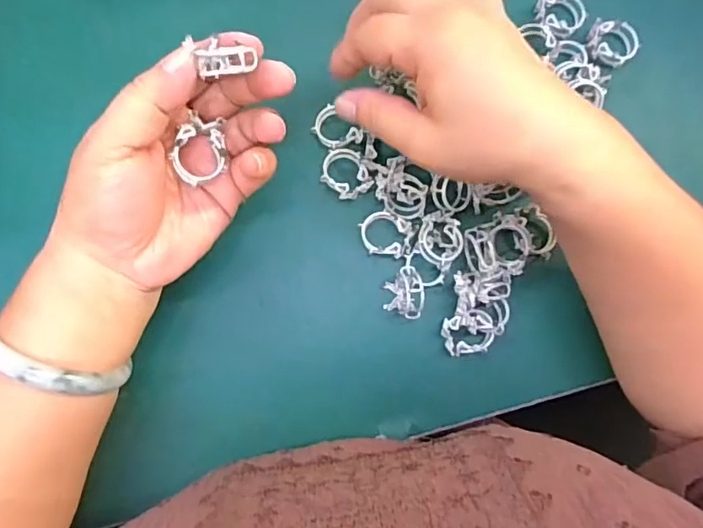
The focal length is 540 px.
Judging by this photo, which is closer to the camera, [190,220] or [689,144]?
[190,220]

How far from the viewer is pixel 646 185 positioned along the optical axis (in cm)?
22.1

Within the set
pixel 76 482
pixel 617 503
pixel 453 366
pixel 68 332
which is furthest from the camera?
pixel 453 366

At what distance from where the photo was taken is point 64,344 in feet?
0.778

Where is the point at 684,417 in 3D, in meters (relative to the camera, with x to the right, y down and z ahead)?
(0.164, 0.076, 0.266)

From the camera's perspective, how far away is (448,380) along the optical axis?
311 millimetres

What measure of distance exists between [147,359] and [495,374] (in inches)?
7.90

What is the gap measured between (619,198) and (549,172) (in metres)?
0.030

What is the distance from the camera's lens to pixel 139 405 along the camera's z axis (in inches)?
11.97

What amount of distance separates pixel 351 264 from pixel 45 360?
16.3 cm

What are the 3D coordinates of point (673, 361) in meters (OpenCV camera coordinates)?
(0.153, 0.046, 0.255)

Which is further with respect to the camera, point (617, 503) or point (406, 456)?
point (406, 456)

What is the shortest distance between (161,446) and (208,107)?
0.187 meters

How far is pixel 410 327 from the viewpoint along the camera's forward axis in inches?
12.29

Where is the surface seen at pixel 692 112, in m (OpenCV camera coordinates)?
(0.209, -0.093, 0.330)

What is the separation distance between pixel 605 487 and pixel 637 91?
0.236 meters

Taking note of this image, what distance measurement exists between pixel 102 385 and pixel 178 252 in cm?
7.1

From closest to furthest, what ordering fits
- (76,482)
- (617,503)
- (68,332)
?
(617,503) → (68,332) → (76,482)

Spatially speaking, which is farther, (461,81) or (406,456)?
(406,456)

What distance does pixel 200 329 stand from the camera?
0.313 m

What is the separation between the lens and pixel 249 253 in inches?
12.47

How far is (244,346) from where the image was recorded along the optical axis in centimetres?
31.6

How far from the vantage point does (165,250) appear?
248 mm
